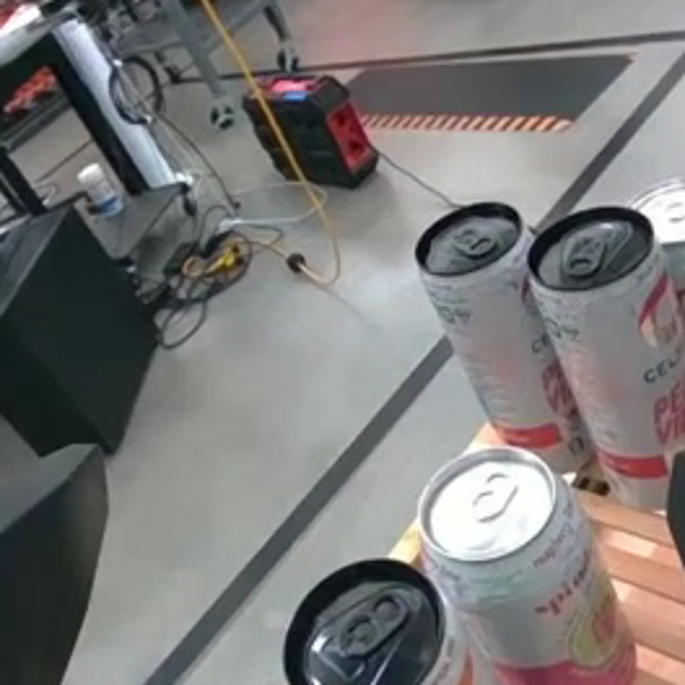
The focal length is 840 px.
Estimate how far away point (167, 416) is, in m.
2.58
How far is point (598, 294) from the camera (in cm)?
34.1
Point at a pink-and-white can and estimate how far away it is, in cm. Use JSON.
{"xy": [517, 566], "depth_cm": 30.0}
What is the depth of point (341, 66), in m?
4.22
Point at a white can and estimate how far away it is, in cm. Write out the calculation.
Pixel: (603, 286)
Opposite edges: (569, 379), (683, 335)
Size in the image = sqrt((683 - 569)**2 + (379 - 335)**2) = 122 px
True size ~ 5.1 cm
Depth = focal length * true size / size in the image = 840 * 5.1 / 122 = 35.1 cm
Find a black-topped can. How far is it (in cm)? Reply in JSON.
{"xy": [390, 675], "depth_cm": 24.6}
